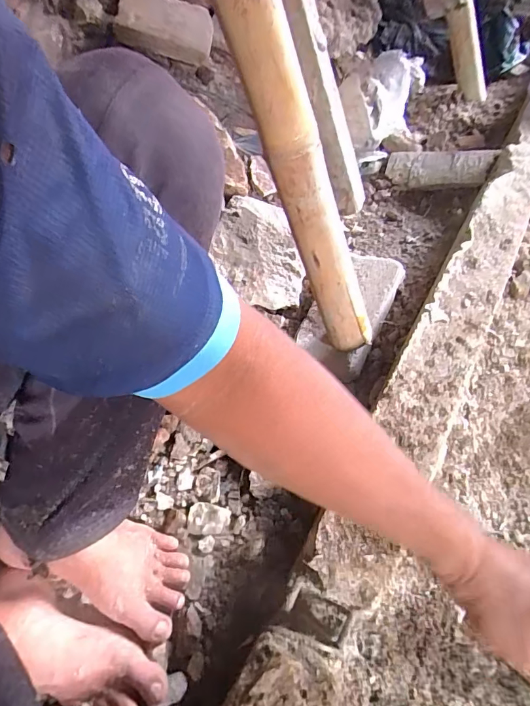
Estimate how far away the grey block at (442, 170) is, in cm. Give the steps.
Opposite edges: (384, 171), (491, 168)
True span ≈ 18.2 cm
Span in pixels = √((491 − 384)² + (171 − 168)²) = 107 px
Focal length ≈ 440 px
Depth = focal length × true span ÷ span in pixels = 440 × 18.2 ÷ 107 = 74.8 cm
